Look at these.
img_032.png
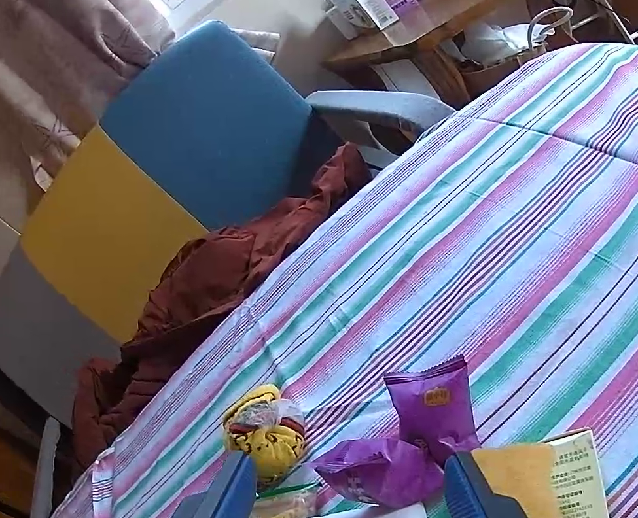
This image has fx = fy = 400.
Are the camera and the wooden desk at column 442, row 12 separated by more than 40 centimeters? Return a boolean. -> True
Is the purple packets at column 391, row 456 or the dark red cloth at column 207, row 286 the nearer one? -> purple packets
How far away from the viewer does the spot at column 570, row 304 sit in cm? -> 20.3
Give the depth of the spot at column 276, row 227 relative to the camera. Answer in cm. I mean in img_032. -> 56.7
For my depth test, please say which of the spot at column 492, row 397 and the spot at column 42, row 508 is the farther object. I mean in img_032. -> spot at column 42, row 508
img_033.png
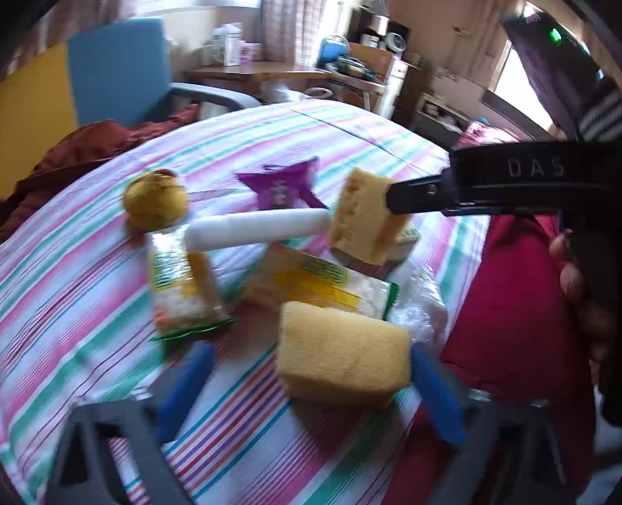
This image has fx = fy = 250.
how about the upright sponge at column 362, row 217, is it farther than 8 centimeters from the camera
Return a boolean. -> True
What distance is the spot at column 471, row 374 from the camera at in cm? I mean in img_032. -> 21.9
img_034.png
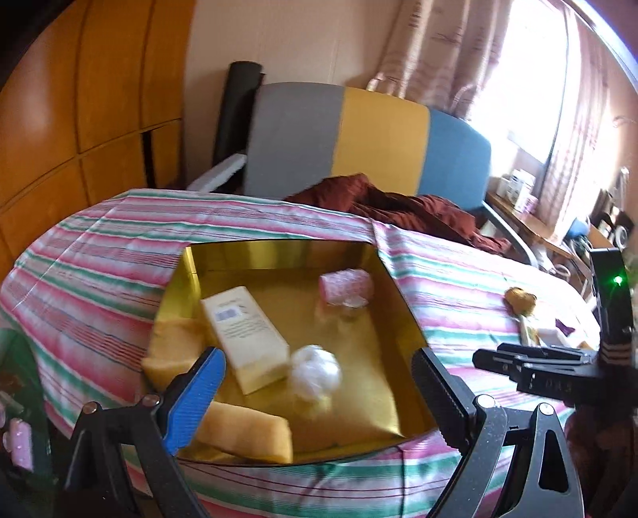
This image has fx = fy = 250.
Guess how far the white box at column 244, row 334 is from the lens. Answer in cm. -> 20.9
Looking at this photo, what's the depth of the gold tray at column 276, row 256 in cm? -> 35.4
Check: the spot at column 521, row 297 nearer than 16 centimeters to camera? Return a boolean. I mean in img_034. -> False
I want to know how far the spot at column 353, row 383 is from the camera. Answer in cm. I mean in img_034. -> 24.3
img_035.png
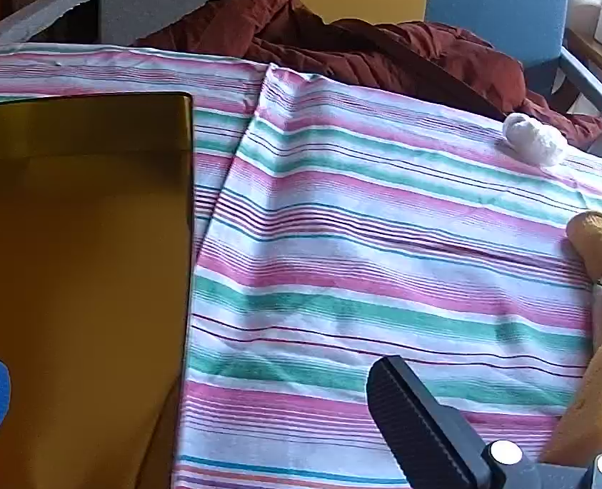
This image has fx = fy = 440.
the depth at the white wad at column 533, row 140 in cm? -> 39.7
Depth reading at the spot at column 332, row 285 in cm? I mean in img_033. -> 16.2
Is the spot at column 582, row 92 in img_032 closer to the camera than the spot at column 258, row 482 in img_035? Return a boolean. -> False
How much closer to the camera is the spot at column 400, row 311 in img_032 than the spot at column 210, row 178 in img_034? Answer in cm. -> 39.6
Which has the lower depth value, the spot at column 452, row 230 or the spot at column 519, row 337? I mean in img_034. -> spot at column 519, row 337
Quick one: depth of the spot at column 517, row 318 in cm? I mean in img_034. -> 36.3
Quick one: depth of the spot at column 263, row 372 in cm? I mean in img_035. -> 21.1
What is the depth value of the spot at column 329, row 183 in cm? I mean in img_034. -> 63.9
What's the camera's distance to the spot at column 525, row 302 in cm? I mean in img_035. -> 27.7
